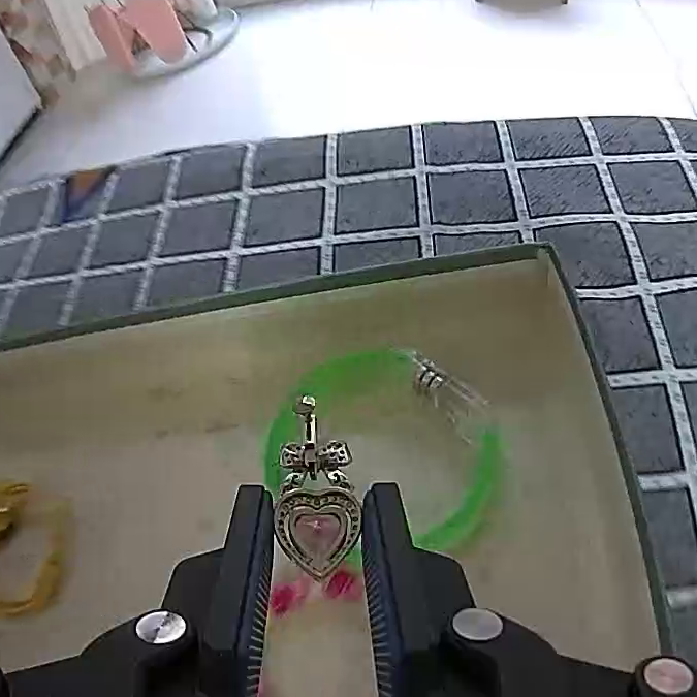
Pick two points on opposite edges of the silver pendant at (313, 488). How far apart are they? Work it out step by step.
True size: about 1.5 cm
Edge pixels: (280, 488), (352, 488)
Apparent size = 352 - 280 = 72 px
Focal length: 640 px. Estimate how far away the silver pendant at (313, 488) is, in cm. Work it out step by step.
Distance = focal length * true size / apparent size = 640 * 1.5 / 72 = 13.3 cm
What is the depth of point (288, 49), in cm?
152.1
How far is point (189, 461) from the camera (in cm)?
22.2
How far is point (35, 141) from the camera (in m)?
1.575
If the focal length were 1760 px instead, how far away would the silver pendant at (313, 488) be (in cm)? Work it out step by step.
Distance = focal length * true size / apparent size = 1760 * 1.5 / 72 = 36.7 cm
